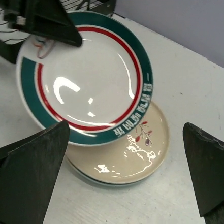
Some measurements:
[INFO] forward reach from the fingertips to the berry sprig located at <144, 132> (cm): 12.6
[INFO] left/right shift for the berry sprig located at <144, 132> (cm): 2.7 right
